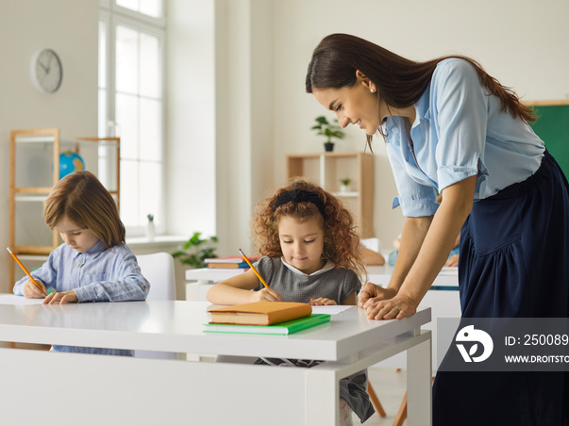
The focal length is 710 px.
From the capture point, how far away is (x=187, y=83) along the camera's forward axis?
592 centimetres

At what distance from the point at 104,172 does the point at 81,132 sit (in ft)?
2.18

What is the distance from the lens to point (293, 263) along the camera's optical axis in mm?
1917

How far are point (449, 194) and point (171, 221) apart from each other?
4.81 metres

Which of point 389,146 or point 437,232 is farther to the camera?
point 389,146

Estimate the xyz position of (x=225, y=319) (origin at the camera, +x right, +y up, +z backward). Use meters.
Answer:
(-0.10, -0.18, -1.20)

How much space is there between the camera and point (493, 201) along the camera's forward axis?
1416mm

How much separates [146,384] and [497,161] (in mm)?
784

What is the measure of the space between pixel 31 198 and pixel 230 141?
2330 millimetres

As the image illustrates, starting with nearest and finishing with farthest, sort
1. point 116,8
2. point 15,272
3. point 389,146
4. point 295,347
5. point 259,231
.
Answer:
point 295,347, point 389,146, point 259,231, point 15,272, point 116,8

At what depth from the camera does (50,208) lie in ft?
6.41

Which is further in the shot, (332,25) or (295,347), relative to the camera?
(332,25)

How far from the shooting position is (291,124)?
6262 mm

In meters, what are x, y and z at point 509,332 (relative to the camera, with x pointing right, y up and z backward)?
(0.44, -0.23, -1.38)

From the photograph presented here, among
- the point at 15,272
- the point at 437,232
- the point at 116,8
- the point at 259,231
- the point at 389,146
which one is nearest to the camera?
the point at 437,232

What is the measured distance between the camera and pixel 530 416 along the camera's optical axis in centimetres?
136

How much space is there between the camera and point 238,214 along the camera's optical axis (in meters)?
5.99

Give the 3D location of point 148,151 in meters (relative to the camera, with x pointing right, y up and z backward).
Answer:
(-1.12, 0.51, -5.83)

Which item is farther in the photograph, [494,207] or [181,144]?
[181,144]

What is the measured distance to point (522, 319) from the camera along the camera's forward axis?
1366 mm

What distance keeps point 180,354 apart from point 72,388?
1952 millimetres

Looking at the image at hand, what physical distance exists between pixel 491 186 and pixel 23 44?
3469 mm

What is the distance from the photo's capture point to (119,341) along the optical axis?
1204mm
